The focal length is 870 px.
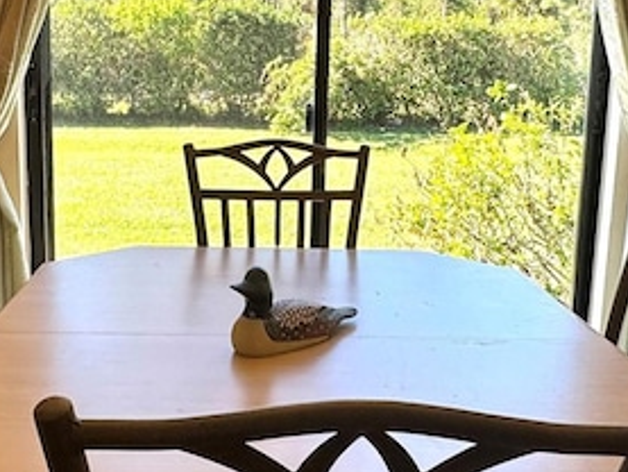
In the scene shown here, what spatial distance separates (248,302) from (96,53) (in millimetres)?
1598

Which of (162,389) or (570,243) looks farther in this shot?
(570,243)

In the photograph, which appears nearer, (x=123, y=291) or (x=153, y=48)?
(x=123, y=291)

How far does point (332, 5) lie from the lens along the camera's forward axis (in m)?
2.74

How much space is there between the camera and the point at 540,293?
1786mm

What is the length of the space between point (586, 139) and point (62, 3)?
1759mm

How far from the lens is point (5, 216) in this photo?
8.53 feet

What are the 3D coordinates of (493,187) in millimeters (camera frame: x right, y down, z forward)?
(601, -168, 2968)

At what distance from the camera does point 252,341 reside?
139 cm

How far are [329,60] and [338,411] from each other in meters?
2.21

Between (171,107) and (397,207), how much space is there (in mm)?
833

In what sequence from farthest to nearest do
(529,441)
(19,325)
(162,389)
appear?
(19,325) > (162,389) > (529,441)

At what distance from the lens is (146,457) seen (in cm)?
104

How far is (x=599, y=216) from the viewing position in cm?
292

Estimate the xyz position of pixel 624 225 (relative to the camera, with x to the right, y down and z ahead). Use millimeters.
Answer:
(996, -36, 2858)

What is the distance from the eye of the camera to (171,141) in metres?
2.83

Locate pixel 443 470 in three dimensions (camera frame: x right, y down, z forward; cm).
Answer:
(11, 20, 75)

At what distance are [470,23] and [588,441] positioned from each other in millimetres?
2316

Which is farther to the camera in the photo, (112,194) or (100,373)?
(112,194)

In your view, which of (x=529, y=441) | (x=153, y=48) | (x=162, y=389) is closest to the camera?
(x=529, y=441)

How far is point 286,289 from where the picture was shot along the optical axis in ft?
5.81

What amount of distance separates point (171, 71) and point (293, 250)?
3.27ft

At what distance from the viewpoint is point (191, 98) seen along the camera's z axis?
9.16 feet
